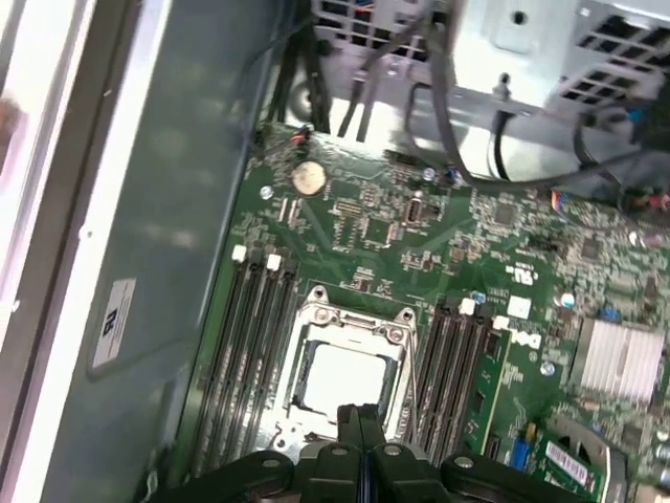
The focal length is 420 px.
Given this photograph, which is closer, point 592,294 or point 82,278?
point 82,278

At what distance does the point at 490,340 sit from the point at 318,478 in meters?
0.180

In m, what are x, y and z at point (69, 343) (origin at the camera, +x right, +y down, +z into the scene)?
(-0.067, 0.022, 0.104)

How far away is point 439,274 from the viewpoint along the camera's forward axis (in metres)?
0.258

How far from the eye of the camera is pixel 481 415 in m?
0.232

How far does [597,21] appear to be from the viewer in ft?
0.634

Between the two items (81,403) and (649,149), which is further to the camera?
(649,149)

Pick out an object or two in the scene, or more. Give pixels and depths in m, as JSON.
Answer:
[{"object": "cpu", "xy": [345, 383], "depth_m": 0.247}]

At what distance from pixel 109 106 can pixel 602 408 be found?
11.92 inches

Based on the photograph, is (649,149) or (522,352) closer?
(649,149)

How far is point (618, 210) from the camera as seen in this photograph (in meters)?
0.255

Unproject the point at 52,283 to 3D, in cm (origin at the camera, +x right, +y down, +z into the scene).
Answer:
(-7.1, 0.7, 10.4)

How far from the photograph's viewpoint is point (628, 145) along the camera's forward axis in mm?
276

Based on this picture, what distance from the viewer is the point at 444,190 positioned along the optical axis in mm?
260

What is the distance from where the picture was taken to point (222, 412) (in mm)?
252

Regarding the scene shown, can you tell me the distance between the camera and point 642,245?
10.23 inches

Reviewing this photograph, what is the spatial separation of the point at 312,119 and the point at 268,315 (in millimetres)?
129
